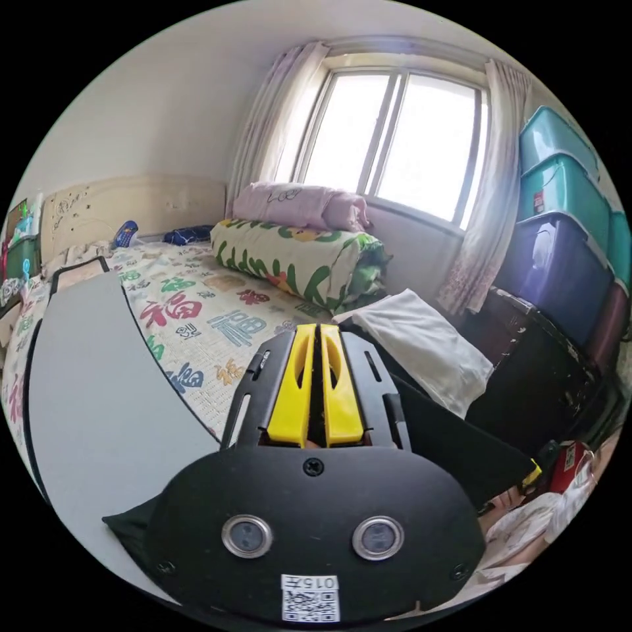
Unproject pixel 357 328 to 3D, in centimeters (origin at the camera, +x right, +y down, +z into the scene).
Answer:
(11.2, 2.1, 53.9)

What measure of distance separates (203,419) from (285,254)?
2.567 feet

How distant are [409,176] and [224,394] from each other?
1.898 meters

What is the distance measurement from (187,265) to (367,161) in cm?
172.9

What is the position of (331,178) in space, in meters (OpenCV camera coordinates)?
(0.118, -1.480, 1.568)

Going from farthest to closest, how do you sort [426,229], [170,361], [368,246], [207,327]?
[426,229], [368,246], [207,327], [170,361]

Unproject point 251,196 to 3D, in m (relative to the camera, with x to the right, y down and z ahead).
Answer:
(-0.512, -0.928, 1.133)

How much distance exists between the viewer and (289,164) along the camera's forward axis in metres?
1.524

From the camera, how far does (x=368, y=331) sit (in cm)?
53.1

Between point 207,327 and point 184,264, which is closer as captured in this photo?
point 207,327

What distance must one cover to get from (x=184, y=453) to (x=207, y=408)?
0.411 ft

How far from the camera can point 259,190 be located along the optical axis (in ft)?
3.591

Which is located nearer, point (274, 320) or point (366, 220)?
point (274, 320)

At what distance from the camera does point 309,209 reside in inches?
34.74

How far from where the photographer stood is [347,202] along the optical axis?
0.824 m

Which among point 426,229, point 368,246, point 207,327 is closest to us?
point 207,327

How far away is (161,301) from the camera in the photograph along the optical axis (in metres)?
0.641

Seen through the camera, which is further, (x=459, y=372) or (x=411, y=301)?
(x=411, y=301)

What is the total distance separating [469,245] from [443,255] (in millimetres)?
233

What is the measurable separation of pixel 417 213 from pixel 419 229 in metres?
0.132

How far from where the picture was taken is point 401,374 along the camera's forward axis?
19.28 inches

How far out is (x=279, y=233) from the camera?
0.931 metres

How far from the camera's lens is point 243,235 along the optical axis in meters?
1.028
